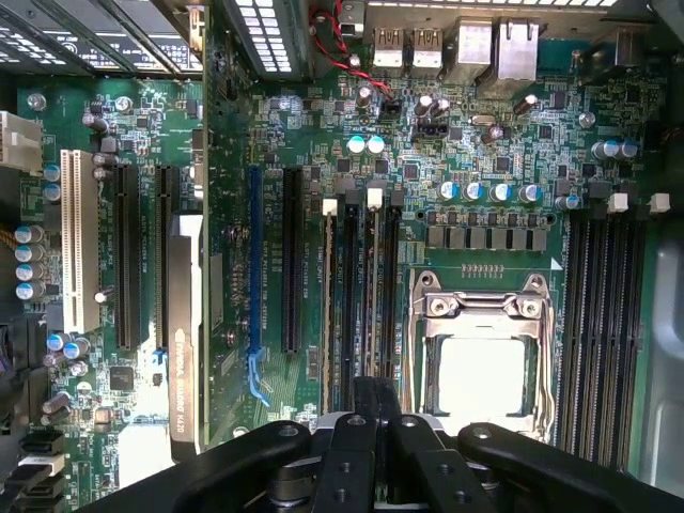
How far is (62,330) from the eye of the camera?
0.205 meters

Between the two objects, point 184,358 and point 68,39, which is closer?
point 184,358

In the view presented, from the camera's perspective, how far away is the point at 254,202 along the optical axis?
20.9 cm

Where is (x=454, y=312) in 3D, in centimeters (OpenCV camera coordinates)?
(5.6, 2.6, 20.9)

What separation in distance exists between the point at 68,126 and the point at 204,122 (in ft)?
0.374

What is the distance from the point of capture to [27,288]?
7.93 inches

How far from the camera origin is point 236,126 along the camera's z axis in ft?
0.555

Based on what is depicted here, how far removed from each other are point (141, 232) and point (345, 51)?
0.431 ft

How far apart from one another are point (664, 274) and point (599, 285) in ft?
0.114

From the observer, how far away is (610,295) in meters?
0.212

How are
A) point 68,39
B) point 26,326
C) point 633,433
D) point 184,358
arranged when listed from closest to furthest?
point 184,358, point 68,39, point 26,326, point 633,433

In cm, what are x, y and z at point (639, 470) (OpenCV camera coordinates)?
(15.9, 11.2, 22.1)

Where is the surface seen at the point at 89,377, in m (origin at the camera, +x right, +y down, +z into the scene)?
(-0.129, 0.060, 0.213)

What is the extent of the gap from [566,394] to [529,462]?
0.151 metres

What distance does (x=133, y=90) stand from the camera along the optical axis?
0.204 metres

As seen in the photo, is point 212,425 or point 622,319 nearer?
point 212,425

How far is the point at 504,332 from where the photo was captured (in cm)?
21.0

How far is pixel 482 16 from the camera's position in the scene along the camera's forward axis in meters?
0.174

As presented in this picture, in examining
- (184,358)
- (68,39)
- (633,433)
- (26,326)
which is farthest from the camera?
(633,433)

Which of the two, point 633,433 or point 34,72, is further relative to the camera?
point 633,433

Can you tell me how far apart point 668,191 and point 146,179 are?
26.0cm

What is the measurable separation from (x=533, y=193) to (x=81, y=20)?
20.2cm

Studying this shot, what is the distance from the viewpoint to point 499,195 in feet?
0.668
